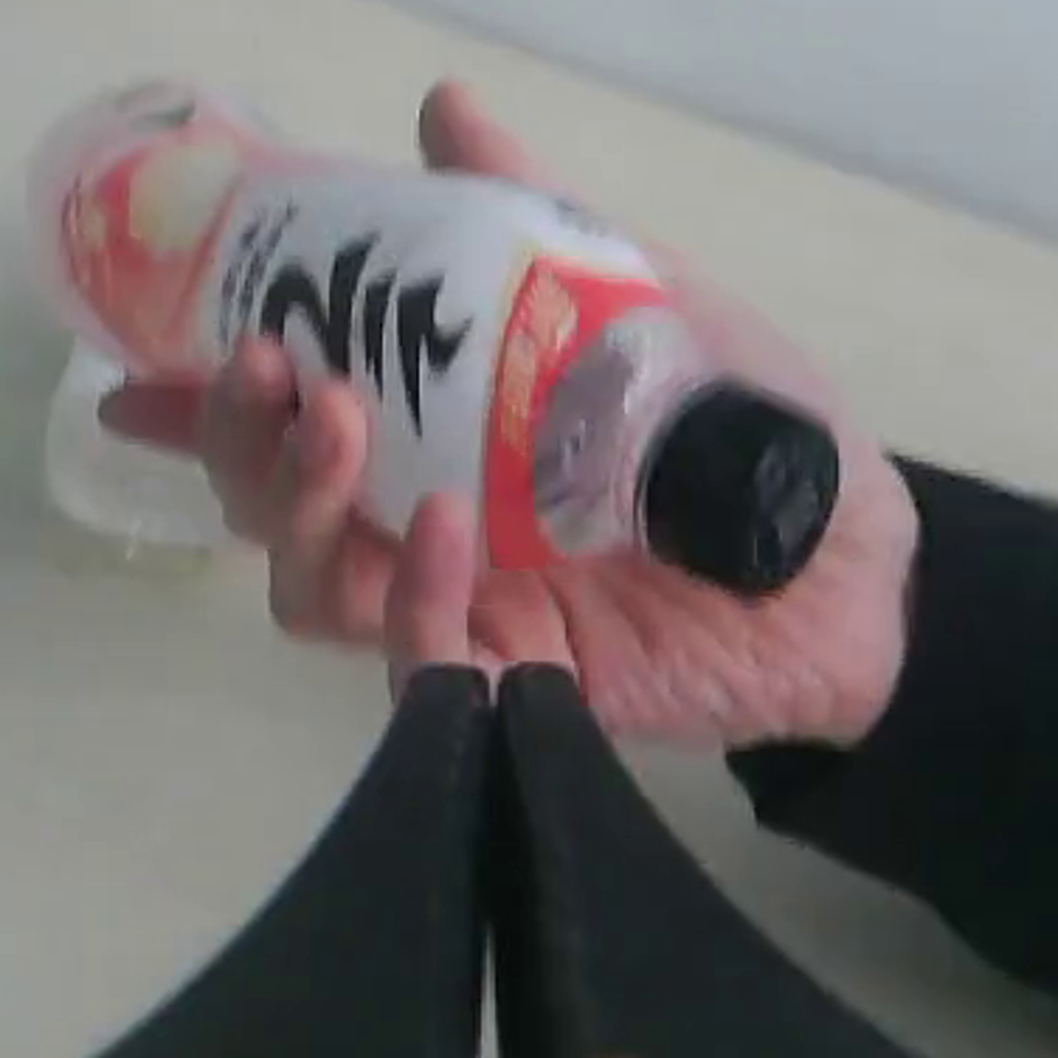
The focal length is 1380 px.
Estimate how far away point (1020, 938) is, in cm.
29.6
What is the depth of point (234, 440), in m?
0.250
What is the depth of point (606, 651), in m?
0.262
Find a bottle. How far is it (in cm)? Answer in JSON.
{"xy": [519, 353], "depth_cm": 21.6}
